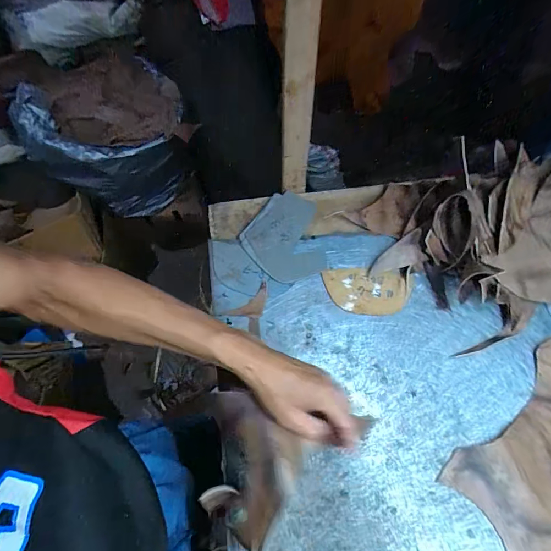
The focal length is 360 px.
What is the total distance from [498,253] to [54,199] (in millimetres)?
1368

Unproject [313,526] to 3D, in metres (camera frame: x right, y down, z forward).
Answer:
(0.042, 0.277, 0.398)

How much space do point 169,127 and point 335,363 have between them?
0.930 meters

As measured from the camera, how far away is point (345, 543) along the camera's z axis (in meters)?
0.392

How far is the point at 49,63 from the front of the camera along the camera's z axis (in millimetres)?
1158

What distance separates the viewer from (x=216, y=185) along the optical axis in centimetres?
125.0

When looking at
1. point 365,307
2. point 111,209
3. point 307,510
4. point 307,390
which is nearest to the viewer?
point 307,390

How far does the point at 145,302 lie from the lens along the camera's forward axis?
1.165 feet

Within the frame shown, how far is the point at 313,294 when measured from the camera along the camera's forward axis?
51.4 centimetres

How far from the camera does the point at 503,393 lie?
18.23 inches

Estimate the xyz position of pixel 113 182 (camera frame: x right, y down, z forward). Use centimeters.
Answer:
(-51.9, -29.9, 115.2)

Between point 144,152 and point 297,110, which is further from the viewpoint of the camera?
point 144,152

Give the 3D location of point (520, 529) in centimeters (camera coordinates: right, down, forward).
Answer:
(27.0, 28.0, 39.6)

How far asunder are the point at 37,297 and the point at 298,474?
0.335 m

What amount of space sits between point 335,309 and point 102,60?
1050 mm

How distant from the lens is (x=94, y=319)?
352 mm

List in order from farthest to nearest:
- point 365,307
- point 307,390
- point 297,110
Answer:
1. point 365,307
2. point 297,110
3. point 307,390

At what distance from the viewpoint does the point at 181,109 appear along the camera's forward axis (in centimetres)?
104.9

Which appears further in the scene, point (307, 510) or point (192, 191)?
point (192, 191)

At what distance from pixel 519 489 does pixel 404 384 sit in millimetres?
162

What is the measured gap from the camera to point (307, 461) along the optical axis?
42.3 centimetres

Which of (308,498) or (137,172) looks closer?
(308,498)

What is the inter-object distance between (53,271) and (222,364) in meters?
0.179
